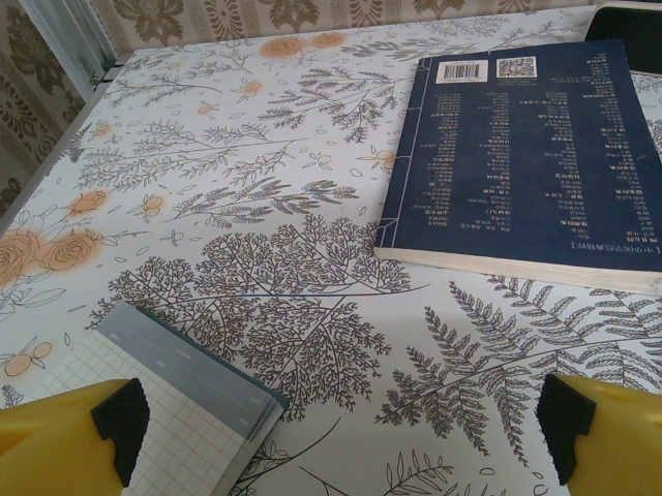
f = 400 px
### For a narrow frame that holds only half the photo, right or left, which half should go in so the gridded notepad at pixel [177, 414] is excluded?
right

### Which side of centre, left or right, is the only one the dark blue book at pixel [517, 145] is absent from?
left

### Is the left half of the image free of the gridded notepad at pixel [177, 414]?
no

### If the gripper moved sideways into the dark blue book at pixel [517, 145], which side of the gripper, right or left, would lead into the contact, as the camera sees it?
right

